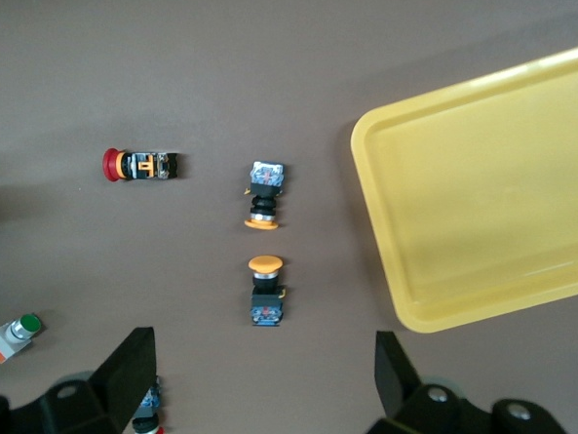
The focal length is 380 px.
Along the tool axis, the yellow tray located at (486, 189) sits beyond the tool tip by 28.0 centimeters.
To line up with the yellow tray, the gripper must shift right.
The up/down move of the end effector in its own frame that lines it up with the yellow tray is 4.1 centimeters up.
